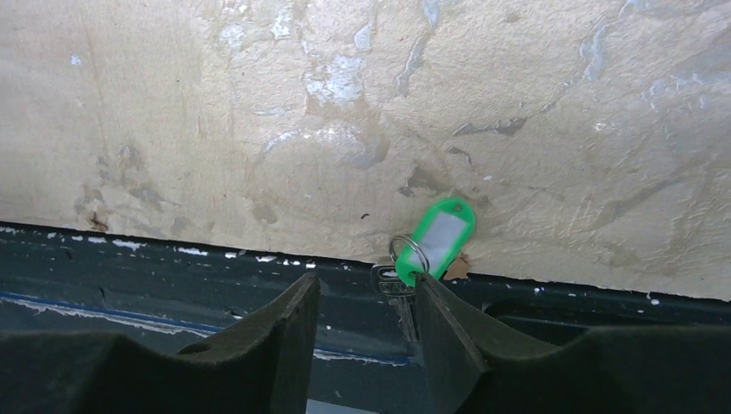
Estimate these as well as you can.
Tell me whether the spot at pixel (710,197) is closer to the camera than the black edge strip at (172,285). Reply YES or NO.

YES

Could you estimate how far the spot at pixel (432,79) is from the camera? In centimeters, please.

The depth of the spot at pixel (432,79) is 13.7 centimeters.

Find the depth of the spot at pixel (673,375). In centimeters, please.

In camera coordinates, the spot at pixel (673,375) has a depth of 3.2 centimeters.

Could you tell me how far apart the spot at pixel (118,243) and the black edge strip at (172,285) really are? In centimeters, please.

The estimated distance from the black edge strip at (172,285) to the spot at pixel (118,243) is 3.9 centimeters.

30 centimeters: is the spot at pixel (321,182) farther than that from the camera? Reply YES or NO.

NO

